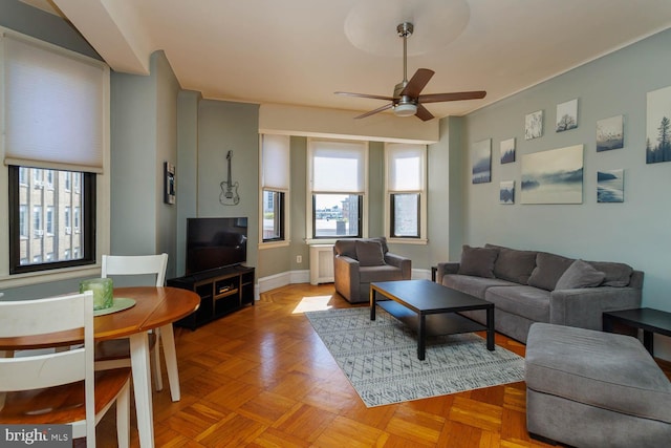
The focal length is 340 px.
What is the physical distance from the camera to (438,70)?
141 inches

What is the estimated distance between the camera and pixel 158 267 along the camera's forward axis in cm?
240

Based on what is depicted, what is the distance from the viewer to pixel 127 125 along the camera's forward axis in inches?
117

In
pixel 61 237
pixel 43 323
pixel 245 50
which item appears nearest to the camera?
pixel 43 323

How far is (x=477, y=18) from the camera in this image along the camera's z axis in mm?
2619

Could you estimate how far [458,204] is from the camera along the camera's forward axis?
5.19 metres

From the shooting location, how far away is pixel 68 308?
3.85 ft

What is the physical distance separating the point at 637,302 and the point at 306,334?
287cm

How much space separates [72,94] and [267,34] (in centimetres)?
163

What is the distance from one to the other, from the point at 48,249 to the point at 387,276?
3503mm

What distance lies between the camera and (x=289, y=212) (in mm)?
5488

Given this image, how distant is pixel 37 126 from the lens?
8.07ft

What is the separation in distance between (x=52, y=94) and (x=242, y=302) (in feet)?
8.88

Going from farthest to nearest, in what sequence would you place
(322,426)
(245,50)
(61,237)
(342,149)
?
(342,149)
(245,50)
(61,237)
(322,426)

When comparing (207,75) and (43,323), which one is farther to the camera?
(207,75)

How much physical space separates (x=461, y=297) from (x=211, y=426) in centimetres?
225

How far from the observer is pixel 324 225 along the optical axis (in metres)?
5.80

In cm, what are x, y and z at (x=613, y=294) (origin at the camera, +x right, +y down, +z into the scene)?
(225, 57, 273)

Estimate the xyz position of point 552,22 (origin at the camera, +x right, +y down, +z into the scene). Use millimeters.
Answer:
(1713, -1593, 2676)

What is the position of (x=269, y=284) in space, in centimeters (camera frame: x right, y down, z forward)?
(-100, 93, 514)

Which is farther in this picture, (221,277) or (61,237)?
(221,277)

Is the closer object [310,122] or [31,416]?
[31,416]

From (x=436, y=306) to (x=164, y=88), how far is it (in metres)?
3.27
